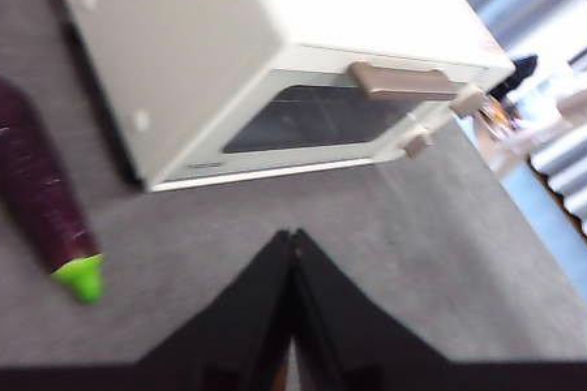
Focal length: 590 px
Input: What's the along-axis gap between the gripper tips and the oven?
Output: 24.6 cm
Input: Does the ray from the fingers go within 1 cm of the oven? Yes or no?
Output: no
